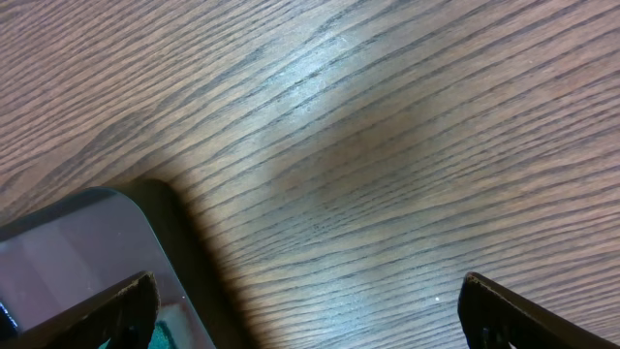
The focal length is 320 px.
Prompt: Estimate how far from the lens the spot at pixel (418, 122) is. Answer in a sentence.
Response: I'd say 0.176m.

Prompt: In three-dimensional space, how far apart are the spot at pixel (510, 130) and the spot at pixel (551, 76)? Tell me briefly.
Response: roughly 0.033m

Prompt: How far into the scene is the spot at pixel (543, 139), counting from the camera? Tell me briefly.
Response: About 0.171m from the camera.

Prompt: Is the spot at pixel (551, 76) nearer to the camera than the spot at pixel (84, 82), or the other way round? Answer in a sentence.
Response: The spot at pixel (551, 76) is closest.

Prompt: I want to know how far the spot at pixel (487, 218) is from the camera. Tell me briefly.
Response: 0.186m from the camera.

